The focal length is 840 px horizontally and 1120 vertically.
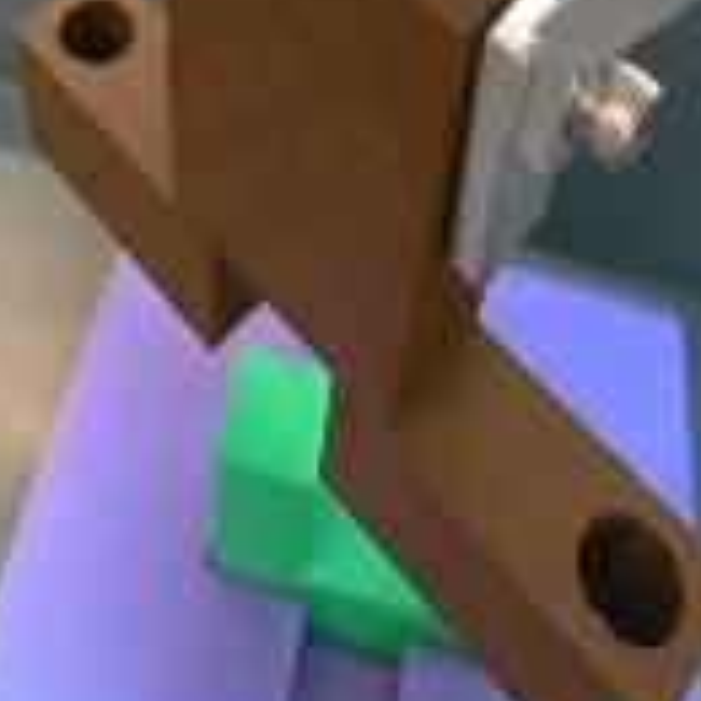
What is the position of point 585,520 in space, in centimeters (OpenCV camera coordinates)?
(4.2, 2.3, 15.8)

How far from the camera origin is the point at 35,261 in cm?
38.9

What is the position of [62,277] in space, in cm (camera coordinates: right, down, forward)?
(-13.6, -2.6, 38.8)

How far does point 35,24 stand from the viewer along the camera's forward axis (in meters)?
0.199

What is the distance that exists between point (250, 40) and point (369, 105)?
0.082ft

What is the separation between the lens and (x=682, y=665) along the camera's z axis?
0.147 m

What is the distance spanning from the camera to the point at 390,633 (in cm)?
28.5

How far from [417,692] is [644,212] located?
0.232 metres

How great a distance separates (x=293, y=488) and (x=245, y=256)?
0.087 m

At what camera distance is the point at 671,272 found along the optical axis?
43.4 cm

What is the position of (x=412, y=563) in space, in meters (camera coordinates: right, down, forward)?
(0.012, 0.032, 0.173)

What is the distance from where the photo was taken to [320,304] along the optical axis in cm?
15.5

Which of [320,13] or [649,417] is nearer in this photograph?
[320,13]

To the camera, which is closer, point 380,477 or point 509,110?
point 509,110

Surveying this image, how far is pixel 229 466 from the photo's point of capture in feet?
0.788

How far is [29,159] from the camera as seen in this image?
1.365 feet

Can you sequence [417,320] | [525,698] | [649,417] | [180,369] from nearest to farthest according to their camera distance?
[417,320] < [525,698] < [180,369] < [649,417]

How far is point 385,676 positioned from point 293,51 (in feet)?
0.675

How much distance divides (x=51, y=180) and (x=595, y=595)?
32.6 cm

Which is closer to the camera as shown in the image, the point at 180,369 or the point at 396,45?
the point at 396,45

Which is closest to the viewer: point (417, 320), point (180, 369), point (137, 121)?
point (417, 320)

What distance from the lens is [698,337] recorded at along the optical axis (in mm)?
430
